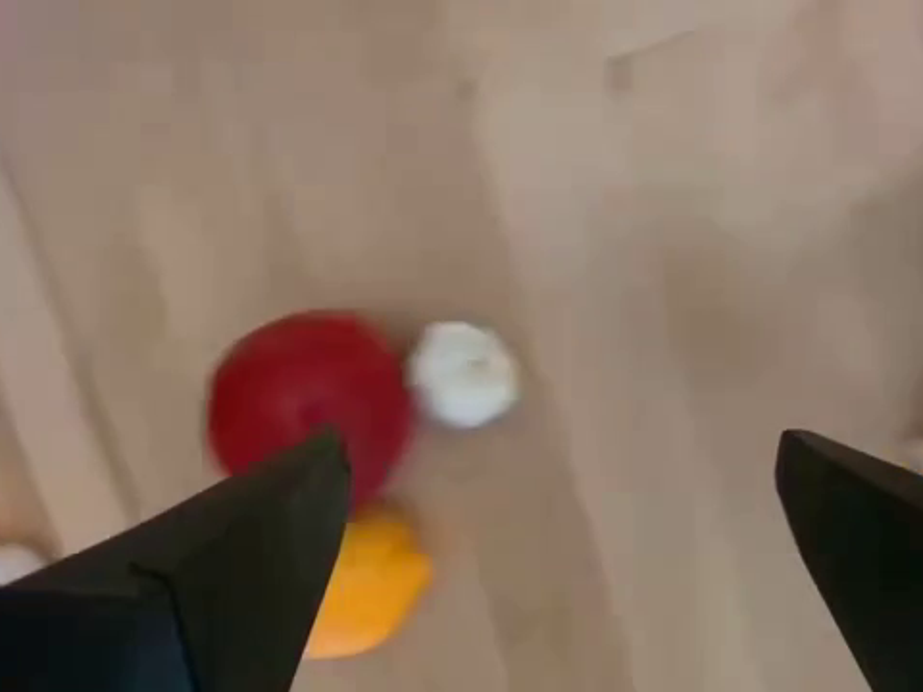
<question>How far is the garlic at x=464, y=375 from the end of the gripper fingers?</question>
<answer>3.7 in.</answer>
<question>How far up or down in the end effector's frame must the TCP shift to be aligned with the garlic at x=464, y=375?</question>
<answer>Down by 0.9 in.</answer>
